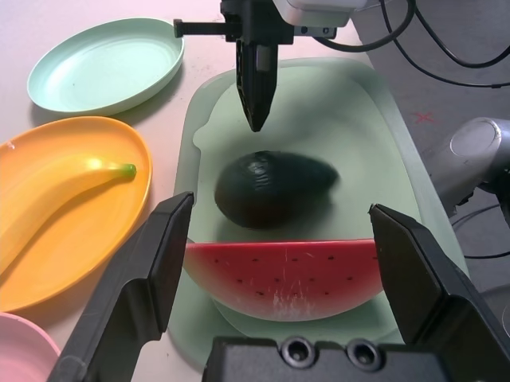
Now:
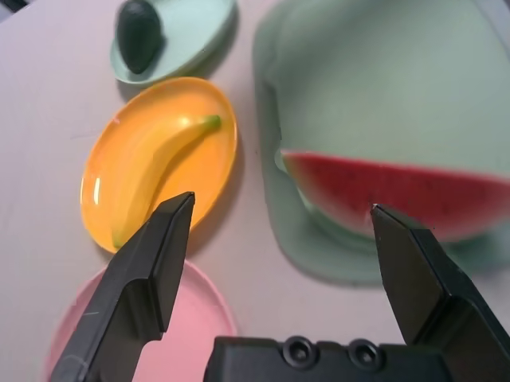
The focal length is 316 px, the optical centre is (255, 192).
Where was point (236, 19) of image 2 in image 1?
[178, 77]
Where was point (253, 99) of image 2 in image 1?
[175, 157]
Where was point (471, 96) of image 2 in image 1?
[377, 201]
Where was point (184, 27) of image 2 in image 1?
[123, 70]
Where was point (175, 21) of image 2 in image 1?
[115, 63]
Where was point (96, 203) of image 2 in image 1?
out of view
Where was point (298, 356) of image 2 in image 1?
on the gripper
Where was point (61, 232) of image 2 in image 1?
out of view
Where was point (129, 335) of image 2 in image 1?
on the gripper
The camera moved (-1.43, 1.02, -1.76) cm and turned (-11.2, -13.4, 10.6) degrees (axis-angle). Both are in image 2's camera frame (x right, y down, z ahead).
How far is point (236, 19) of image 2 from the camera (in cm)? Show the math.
Match in image 1: (178, 77)
Lens distortion: small
With the camera's turn undone = (178, 77) rotated by (11.2, 13.4, -10.6) degrees = (223, 18)
Parallax in x = 223 - 236 = -13 px
Pixels from centre = 223 - 255 = -32 px
Depth = (focal length * move right - pixels from centre * move ahead) / parallax = (316 * (-1.43) - (-32) * (-1.76)) / (-13) = (-451.88 - 56.32) / (-13) = -508.2 / (-13) = 39.1 cm
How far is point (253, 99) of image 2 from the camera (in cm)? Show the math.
Match in image 1: (175, 157)
Lens distortion: small
With the camera's turn undone = (175, 157) rotated by (11.2, 13.4, -10.6) degrees = (238, 103)
Parallax in x = 238 - 253 = -15 px
Pixels from centre = 238 - 255 = -17 px
Depth = (focal length * move right - pixels from centre * move ahead) / parallax = (316 * (-1.43) - (-17) * (-1.76)) / (-15) = (-451.88 - 29.92) / (-15) = -481.8 / (-15) = 32.1 cm
